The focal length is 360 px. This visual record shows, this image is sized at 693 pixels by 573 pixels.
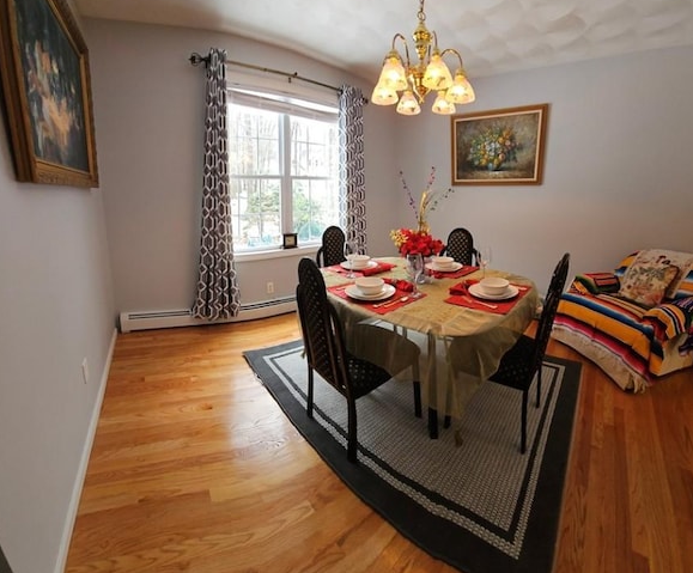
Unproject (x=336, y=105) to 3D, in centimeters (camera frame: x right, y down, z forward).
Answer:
(-11, -201, 412)

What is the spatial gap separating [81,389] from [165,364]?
37.2 inches

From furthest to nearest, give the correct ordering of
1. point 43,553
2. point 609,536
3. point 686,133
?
point 686,133, point 609,536, point 43,553

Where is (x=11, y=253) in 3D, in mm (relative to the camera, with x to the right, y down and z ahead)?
(-1085, -107, 1150)

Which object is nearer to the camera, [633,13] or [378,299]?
[378,299]

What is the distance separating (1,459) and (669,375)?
3.77m

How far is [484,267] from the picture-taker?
2.23m

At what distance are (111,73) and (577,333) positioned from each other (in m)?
4.33

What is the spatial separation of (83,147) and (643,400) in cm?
388

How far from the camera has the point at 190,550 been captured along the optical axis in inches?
52.9

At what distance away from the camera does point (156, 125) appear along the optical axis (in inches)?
125

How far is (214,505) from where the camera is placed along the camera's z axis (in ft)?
5.07

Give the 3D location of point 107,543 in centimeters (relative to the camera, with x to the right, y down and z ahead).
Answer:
(-93, 100, 135)

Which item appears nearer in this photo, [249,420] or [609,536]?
[609,536]

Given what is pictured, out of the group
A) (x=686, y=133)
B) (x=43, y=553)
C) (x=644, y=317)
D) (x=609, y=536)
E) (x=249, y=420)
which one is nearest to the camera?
(x=43, y=553)

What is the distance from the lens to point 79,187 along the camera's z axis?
2.00 m

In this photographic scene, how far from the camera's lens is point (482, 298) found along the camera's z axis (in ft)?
6.55

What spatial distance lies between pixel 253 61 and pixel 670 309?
393 cm

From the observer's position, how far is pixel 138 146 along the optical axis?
3129 mm

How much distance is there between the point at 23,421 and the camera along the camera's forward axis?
3.64ft

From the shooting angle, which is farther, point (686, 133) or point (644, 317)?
point (686, 133)

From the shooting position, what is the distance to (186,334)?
337 centimetres

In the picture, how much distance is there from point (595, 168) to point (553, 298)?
2.65 meters
